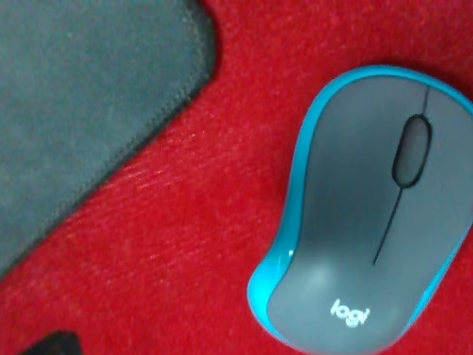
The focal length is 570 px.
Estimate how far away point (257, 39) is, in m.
0.173
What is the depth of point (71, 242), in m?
0.202
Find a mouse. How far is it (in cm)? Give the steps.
Pixel: (392, 160)
Edge pixels: (288, 187), (461, 246)
Apparent span = √((461 − 288)² + (246 − 187)²) = 183 px
Physical span ≈ 5.4 cm
Depth = focal length × physical span ÷ apparent span = 570 × 5.4 ÷ 183 = 16.8 cm
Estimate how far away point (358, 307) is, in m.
0.169
